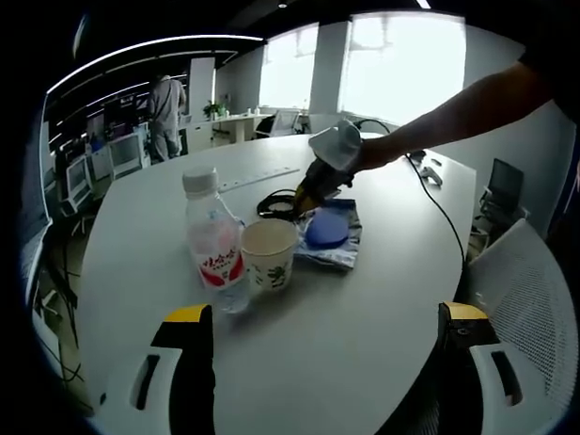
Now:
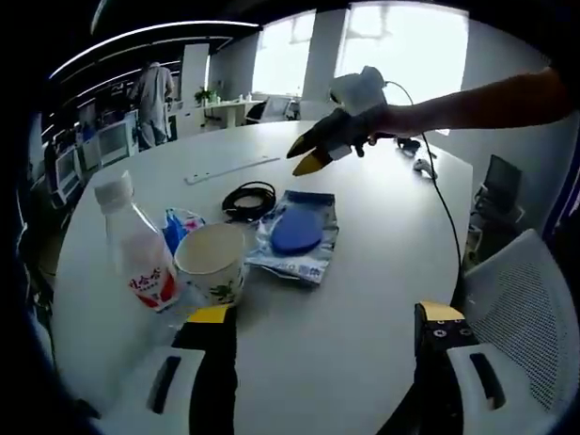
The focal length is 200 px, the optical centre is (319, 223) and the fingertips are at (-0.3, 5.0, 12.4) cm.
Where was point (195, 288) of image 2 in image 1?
[254, 271]
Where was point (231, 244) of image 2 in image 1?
[287, 232]
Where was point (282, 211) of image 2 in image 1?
[312, 214]
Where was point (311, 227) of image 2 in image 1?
[339, 226]
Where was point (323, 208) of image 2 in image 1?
[347, 211]
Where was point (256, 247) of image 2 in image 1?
[297, 240]
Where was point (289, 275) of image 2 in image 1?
[328, 262]
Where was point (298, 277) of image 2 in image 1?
[336, 263]
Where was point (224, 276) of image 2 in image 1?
[281, 258]
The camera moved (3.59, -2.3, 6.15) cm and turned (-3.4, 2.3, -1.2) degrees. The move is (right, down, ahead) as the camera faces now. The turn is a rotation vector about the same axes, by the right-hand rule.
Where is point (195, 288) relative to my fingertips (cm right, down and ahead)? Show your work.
Match in image 1: (254, 271)
Lens distortion: too large to triangulate
Depth ≈ 16.4 cm
Right of the camera ≈ -12.3 cm
Down from the camera ≈ 6.5 cm
From the fingertips = (right, down, depth) − fingertips = (-12.3, 6.5, 16.4) − (-0.3, 5.0, 12.4) = (-12.0, 1.5, 4.0) cm
Is that point where the fingertips would close? no
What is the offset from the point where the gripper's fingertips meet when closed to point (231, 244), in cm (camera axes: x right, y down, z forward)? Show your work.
Match in image 1: (287, 232)
Lens distortion: too large to triangulate
Depth ≈ 19.6 cm
Right of the camera ≈ -9.3 cm
Down from the camera ≈ 2.2 cm
From the fingertips = (right, down, depth) − fingertips = (-9.3, 2.2, 19.6) − (-0.3, 5.0, 12.4) = (-9.0, -2.8, 7.2) cm
Is that point where the fingertips would close? no
